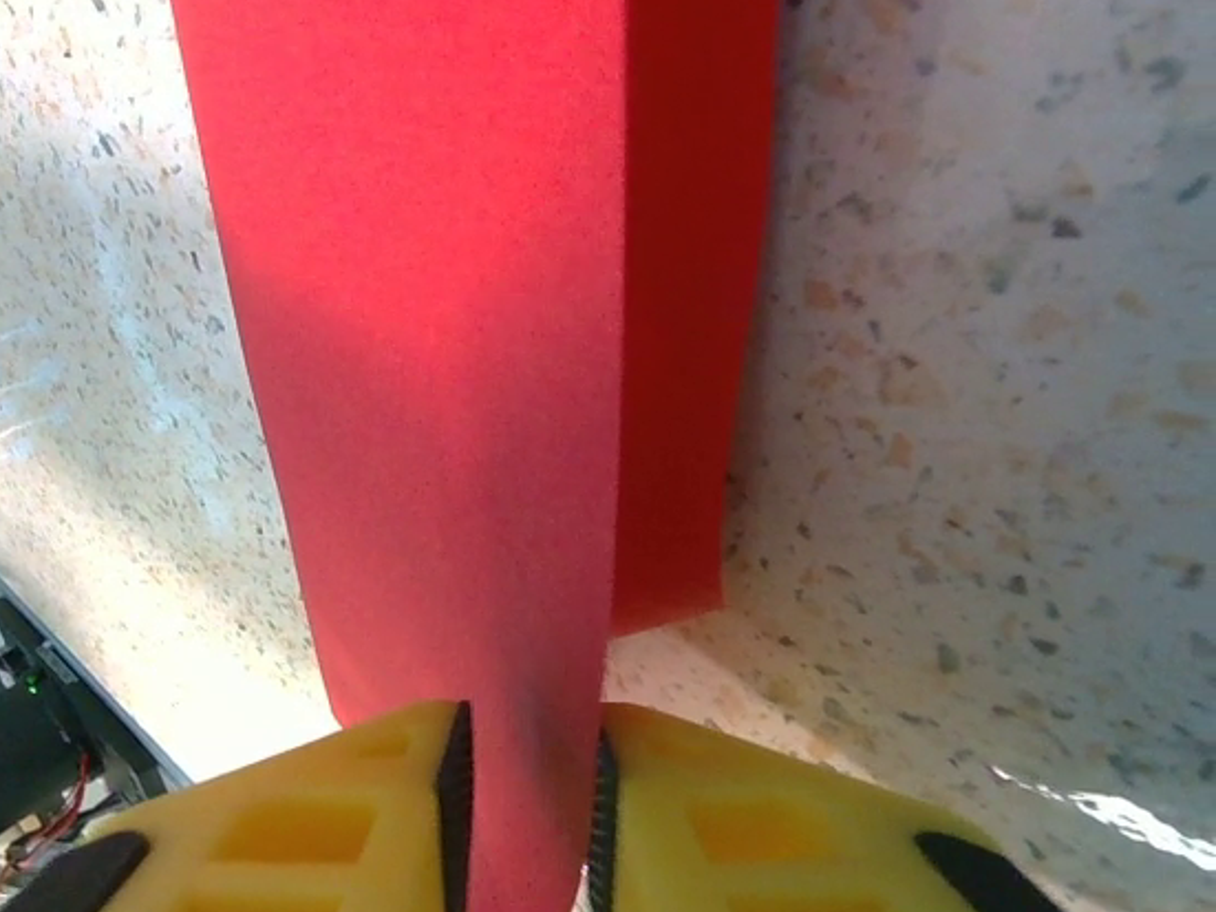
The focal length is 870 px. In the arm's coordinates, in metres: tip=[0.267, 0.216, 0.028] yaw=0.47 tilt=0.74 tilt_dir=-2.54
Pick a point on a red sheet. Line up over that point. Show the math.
Red sheet: at (482, 100)
Where the gripper would land: (548, 719)
Error right in the picture ≈ -0.013 m
Error up in the picture ≈ 0.063 m
Picture right, in the arm's axes = (cos(yaw), sin(yaw)) = (cos(0.47), sin(0.47)) = (0.892, 0.453)
Picture up, in the arm's axes = (-sin(yaw), cos(yaw)) = (-0.453, 0.892)
Move = error right × picture right + error up × picture up = -0.013 × (0.892, 0.453) + 0.063 × (-0.453, 0.892) = (-0.040, 0.050) m
Target = tip + move = (0.267, 0.216) + (-0.040, 0.050) = (0.227, 0.266) m
Distance to move = √((-0.040)² + 0.050²) = 0.064 m
Already lined up (within 0.02 m)? 0.064 ≥ 0.02, so no
